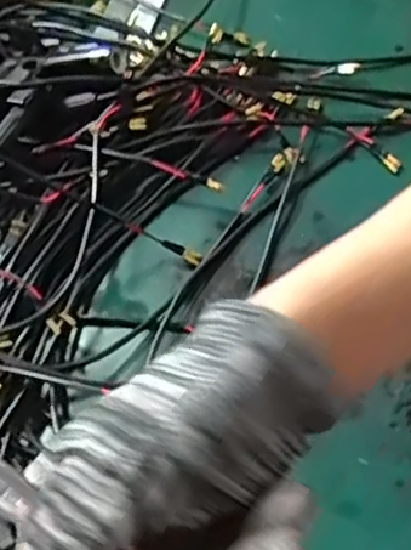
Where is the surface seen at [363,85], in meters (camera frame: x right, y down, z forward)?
(0.102, -0.122, 0.489)

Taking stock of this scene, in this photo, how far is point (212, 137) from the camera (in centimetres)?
46.2

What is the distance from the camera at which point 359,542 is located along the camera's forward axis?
348mm

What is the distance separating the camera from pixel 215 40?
0.485 metres

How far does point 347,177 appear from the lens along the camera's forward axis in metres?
0.454

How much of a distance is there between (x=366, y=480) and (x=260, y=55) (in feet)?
0.916

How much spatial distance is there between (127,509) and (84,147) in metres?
0.291

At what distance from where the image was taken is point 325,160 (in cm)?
45.6

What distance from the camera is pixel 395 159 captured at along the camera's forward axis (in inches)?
18.00

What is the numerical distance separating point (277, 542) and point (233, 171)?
0.293m

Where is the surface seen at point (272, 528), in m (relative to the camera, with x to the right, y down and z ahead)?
(0.019, 0.071, 0.212)

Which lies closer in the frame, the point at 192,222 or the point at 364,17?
the point at 192,222

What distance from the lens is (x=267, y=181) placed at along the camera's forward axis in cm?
45.8

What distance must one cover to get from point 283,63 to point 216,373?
328 millimetres

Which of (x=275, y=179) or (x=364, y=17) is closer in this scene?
(x=275, y=179)

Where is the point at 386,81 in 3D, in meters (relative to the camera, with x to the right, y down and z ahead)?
(0.117, -0.125, 0.492)

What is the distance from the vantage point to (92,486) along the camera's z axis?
0.195m

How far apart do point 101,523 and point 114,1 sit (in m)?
0.437

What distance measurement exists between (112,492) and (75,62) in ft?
1.088

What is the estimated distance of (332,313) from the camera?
249mm
